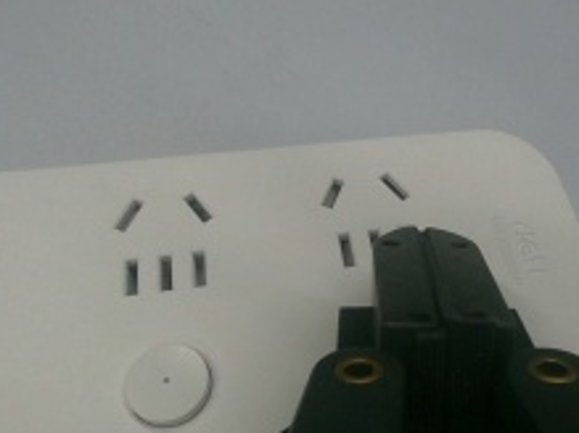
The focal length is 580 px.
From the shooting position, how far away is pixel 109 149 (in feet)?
0.555

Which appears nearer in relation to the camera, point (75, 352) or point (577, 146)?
point (75, 352)

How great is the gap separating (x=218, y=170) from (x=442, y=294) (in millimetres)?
64

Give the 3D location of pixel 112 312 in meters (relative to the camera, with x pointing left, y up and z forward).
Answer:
(0.032, -0.018, 0.110)

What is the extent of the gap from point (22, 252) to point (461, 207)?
0.089 m

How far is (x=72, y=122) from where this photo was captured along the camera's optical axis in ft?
0.571

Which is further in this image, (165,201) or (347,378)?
(165,201)

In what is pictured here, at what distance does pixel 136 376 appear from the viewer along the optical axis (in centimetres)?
10.2

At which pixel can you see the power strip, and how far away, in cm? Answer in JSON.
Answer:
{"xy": [64, 310], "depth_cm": 11.0}

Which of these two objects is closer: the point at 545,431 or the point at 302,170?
the point at 545,431

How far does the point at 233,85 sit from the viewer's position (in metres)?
0.183

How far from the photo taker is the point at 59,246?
0.117m

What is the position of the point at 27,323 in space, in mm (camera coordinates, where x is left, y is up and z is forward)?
(47, -20, 109)

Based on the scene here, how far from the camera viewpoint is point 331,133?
6.82 inches

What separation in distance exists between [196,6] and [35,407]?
14.6 centimetres

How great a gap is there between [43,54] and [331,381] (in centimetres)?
16.1

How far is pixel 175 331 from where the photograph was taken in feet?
0.354

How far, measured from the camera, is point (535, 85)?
0.609 feet
